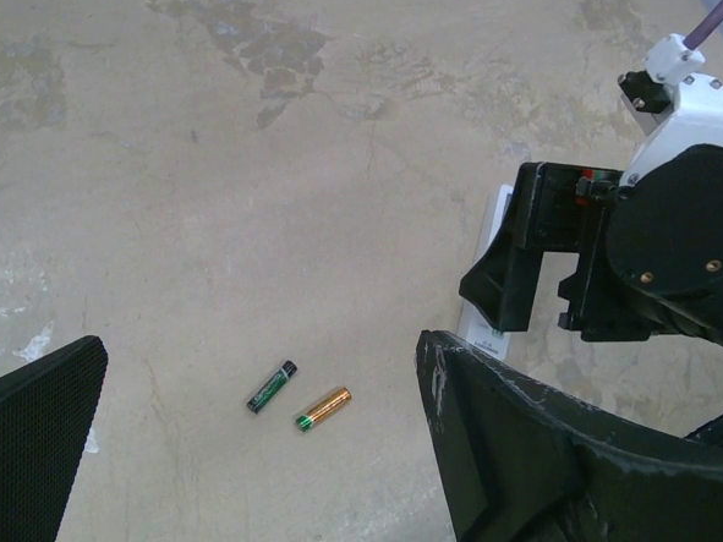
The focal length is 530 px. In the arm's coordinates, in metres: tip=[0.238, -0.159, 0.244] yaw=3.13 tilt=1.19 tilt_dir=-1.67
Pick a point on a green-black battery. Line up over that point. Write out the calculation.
Green-black battery: at (285, 371)
Spot straight below the gripper: (211, 398)
Offset right in the image ≈ 0.050 m
Offset up in the image ≈ 0.019 m
Image right, in the arm's axes = (cos(yaw), sin(yaw)) = (cos(3.13), sin(3.13)) = (-1.000, 0.012)
Image up, in the arm's axes = (-sin(yaw), cos(yaw)) = (-0.012, -1.000)
Move = offset right * image right + offset up * image up = 0.050 * (-1.000, 0.012) + 0.019 * (-0.012, -1.000) = (-0.050, -0.018) m
Goal = tip + move = (0.238, -0.159) + (-0.050, -0.018) = (0.188, -0.177) m
Distance to move = sqrt((-0.050)^2 + (-0.018)^2) = 0.053 m
Already lined up (within 0.02 m)? 0.053 >= 0.02, so no
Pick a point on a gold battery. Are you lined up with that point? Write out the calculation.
Gold battery: at (335, 400)
Spot straight below the gripper: (211, 398)
Offset right in the image ≈ 0.087 m
Offset up in the image ≈ -0.001 m
Image right, in the arm's axes = (cos(yaw), sin(yaw)) = (cos(3.13), sin(3.13)) = (-1.000, 0.012)
Image up, in the arm's axes = (-sin(yaw), cos(yaw)) = (-0.012, -1.000)
Move = offset right * image right + offset up * image up = 0.087 * (-1.000, 0.012) + (-0.001) * (-0.012, -1.000) = (-0.087, 0.002) m
Goal = tip + move = (0.238, -0.159) + (-0.087, 0.002) = (0.151, -0.157) m
Distance to move = sqrt((-0.087)^2 + 0.002^2) = 0.087 m
Lined up (within 0.02 m)? 0.087 >= 0.02, so no
